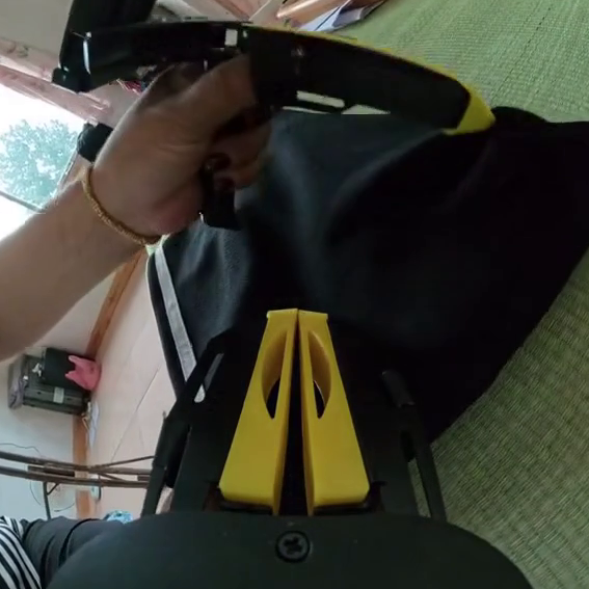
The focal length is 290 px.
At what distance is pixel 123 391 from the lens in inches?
79.84

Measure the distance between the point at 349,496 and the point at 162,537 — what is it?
4.1cm

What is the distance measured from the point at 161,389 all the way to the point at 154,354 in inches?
11.86

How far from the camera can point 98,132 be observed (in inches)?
77.85

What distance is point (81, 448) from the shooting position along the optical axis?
8.317ft

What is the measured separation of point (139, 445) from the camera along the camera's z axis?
1562 millimetres

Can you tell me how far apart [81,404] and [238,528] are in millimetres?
3858

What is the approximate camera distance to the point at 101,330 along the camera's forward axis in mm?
2894

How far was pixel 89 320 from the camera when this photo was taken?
280.6cm

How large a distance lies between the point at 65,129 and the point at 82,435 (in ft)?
10.651

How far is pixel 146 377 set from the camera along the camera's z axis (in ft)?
5.740

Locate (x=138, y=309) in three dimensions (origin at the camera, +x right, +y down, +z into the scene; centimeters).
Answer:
(-133.8, 10.5, 230.4)

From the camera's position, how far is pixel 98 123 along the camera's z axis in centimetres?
193.9

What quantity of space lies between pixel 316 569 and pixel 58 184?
3367 millimetres

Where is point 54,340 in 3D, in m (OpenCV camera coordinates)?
(-2.747, 0.455, 2.652)

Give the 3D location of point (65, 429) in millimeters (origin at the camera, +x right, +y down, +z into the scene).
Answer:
(-2769, 1548, 2630)

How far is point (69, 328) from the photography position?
270.5 centimetres

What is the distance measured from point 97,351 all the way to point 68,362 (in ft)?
1.260
